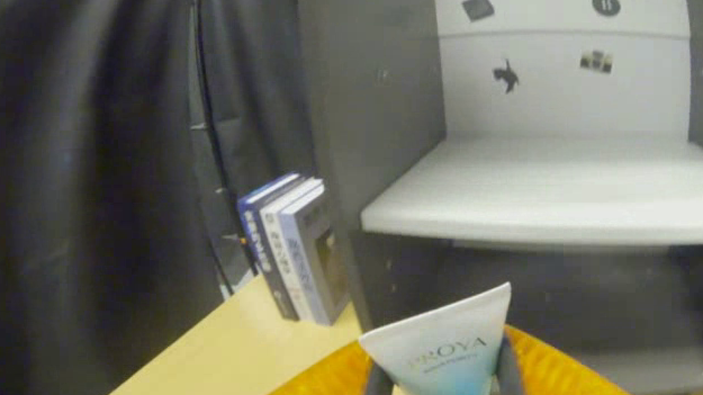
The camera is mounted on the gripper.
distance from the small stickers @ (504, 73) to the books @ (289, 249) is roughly 41.9 centimeters
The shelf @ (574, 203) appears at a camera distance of 23.3 centimeters.
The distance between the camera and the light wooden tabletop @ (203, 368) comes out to 51.8 centimeters.
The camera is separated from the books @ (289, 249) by 54.8 centimeters.
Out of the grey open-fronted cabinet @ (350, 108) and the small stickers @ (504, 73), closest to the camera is the grey open-fronted cabinet.
